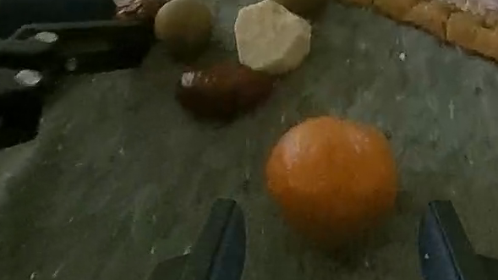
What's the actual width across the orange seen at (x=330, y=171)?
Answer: About 3.2 centimetres, judging by the image.
